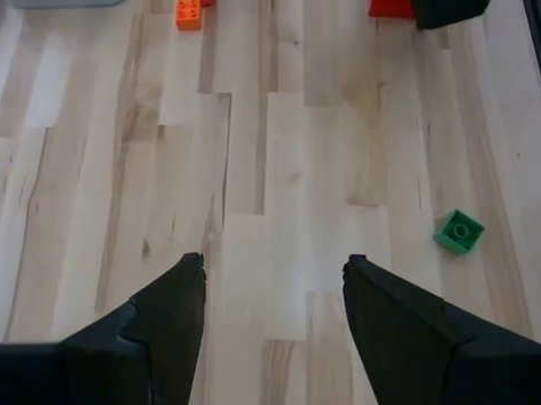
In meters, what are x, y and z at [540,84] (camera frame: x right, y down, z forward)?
(0.311, -0.136, 0.446)

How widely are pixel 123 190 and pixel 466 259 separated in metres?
0.374

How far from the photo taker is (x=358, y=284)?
0.308ft

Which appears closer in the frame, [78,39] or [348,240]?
[348,240]

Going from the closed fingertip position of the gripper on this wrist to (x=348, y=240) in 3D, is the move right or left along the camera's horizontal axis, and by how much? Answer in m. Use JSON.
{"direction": "right", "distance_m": 0.080}

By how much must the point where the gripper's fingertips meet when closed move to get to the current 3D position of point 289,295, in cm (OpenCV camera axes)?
(1.7, 7.4, 26.2)

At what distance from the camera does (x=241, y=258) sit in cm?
38.4

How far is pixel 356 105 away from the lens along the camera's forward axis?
441 mm

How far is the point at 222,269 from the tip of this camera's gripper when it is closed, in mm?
280

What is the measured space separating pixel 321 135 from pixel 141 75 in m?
0.242

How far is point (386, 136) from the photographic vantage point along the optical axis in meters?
0.427

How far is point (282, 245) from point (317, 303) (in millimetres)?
68

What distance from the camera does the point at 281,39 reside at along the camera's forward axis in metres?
0.473

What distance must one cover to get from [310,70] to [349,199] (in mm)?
173

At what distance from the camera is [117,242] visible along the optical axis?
1.278 feet

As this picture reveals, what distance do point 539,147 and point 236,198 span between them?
336mm

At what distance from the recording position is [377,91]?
446 mm

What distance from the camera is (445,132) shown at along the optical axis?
0.428m

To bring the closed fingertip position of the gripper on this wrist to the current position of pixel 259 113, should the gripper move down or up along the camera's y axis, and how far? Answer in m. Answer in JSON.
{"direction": "up", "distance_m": 0.127}

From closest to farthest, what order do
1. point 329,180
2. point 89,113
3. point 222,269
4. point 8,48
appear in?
1. point 222,269
2. point 329,180
3. point 89,113
4. point 8,48

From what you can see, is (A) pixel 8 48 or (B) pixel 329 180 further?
(A) pixel 8 48

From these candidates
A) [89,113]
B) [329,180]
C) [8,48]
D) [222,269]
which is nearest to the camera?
[222,269]

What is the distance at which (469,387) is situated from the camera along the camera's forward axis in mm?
57

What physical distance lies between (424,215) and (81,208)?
37.8 centimetres

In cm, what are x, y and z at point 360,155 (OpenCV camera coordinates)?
(10.0, -5.2, 42.0)

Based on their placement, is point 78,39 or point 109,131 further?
point 78,39

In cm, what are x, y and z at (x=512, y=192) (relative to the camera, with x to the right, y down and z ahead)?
(25.5, -1.0, 40.4)
